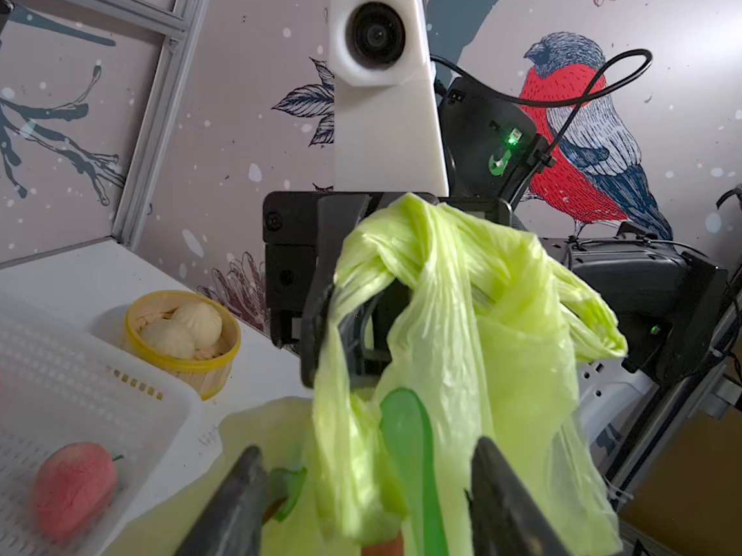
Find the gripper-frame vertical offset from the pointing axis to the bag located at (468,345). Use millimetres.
Up 10 millimeters
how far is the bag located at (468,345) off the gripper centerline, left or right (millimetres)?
Right 27 millimeters
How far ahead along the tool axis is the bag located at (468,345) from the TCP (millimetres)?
Approximately 23 millimeters
